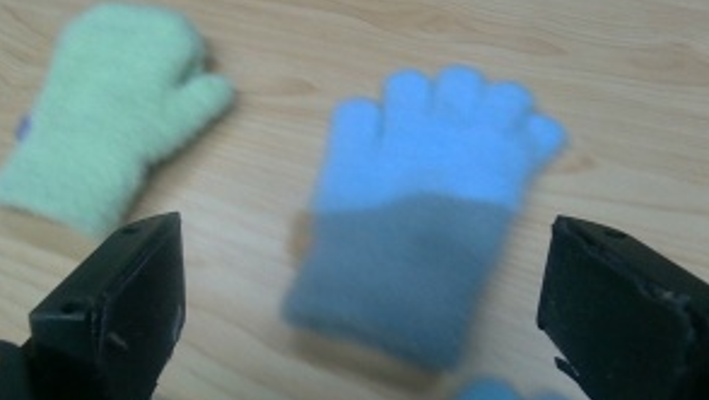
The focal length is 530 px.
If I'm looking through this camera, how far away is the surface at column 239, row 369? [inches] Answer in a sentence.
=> Its depth is about 6.6in.
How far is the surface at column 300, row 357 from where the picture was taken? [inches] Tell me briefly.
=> 6.7in or so.
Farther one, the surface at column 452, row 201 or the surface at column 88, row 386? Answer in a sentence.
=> The surface at column 452, row 201 is farther.
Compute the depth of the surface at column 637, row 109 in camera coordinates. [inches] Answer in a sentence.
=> It's 8.9in away.
